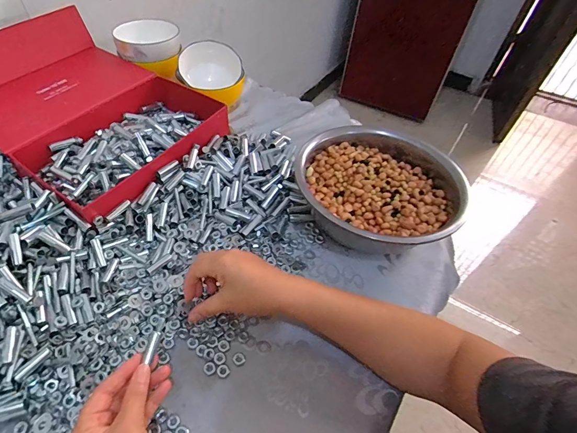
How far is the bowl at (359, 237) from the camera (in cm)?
51.3
